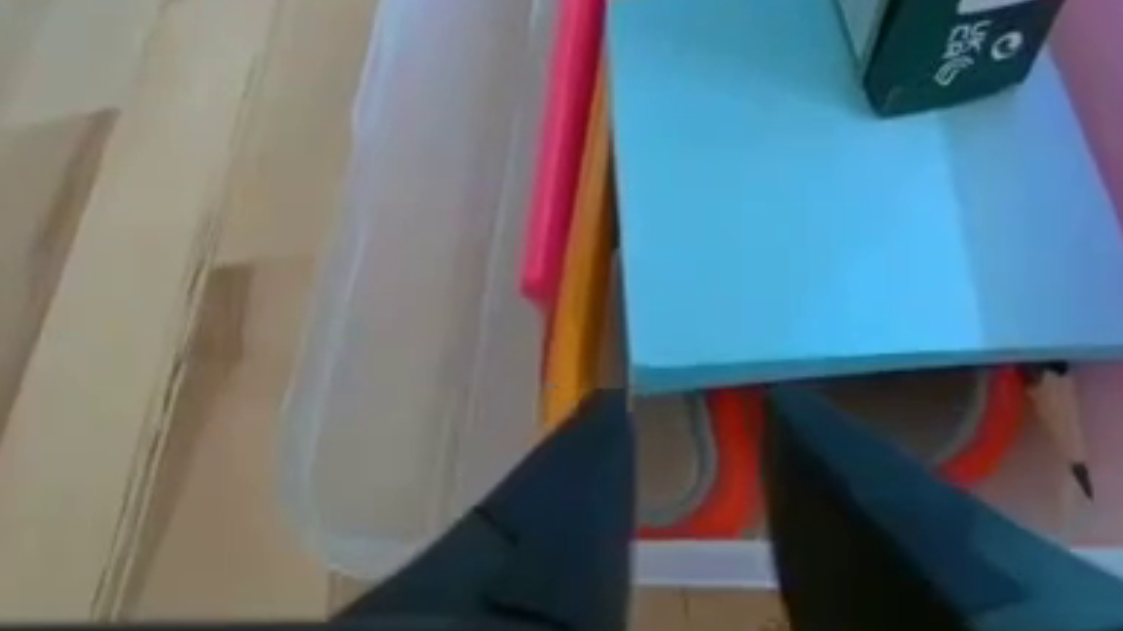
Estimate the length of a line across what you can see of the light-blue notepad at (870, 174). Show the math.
Actual size ~ 7.3 cm
Opposite edges: (618, 194), (1088, 158)
Size in pixels = sqrt((1088 - 618)**2 + (194 - 158)**2) = 471 px
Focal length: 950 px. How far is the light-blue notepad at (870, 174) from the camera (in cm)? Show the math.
Distance from the camera = focal length * actual size / size in pixels = 950 * 7.3 / 471 = 14.7 cm
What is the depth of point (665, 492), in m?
0.150
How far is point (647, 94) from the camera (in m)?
0.164
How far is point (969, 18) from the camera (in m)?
0.139
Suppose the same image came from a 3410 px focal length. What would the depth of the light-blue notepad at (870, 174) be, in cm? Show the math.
Distance from the camera = focal length * actual size / size in pixels = 3410 * 7.3 / 471 = 52.9 cm
